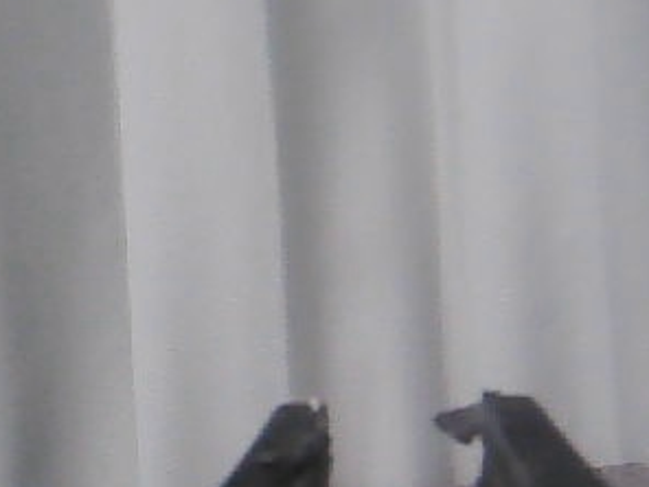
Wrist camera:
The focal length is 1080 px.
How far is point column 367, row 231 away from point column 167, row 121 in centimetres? That's roughly 13.2cm.
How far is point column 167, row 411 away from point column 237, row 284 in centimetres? That's roughly 8.8cm.
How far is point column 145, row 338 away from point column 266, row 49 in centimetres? That's roughly 18.4cm.
